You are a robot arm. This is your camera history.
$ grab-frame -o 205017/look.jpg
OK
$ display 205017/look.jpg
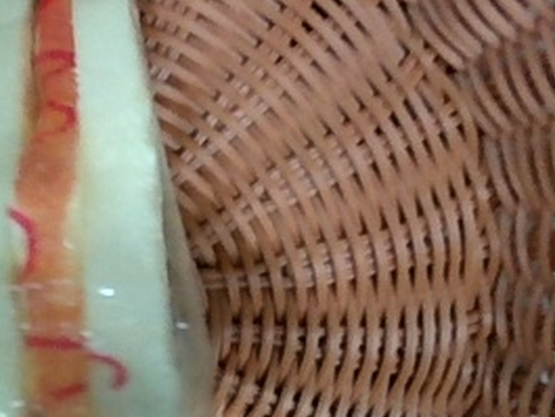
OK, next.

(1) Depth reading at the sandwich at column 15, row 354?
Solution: 11.8 cm.
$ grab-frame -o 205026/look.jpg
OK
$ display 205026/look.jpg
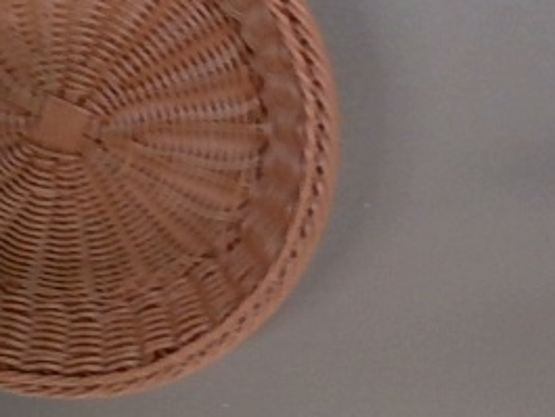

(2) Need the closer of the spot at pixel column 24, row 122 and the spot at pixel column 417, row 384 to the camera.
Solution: The spot at pixel column 24, row 122.
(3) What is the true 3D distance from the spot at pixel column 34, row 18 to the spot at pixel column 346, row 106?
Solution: 17.9 cm.
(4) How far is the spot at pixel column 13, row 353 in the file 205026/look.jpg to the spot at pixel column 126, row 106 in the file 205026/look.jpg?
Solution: 15.6 cm.
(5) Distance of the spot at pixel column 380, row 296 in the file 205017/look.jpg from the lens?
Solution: 20.2 cm.
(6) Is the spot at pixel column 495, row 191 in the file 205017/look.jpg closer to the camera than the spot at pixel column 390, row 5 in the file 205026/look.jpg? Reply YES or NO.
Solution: YES.
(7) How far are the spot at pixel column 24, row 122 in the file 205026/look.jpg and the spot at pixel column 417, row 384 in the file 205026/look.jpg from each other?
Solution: 28.8 cm.
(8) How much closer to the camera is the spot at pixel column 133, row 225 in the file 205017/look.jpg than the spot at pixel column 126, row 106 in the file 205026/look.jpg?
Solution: 31.3 cm.
